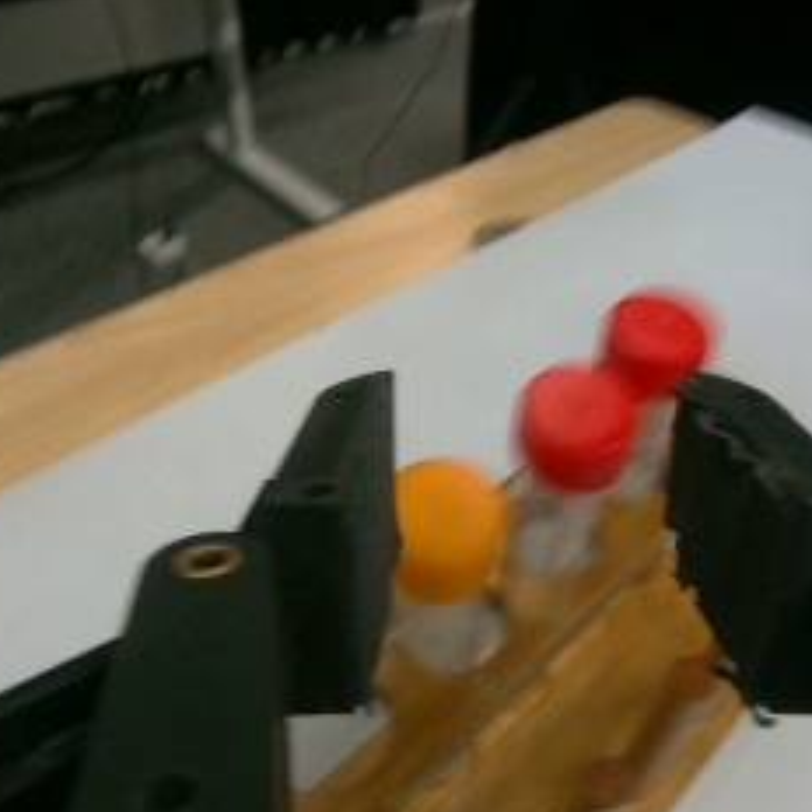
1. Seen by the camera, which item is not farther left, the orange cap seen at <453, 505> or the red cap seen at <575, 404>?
The red cap
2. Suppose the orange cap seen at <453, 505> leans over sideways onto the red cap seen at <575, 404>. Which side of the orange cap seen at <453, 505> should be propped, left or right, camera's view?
Right
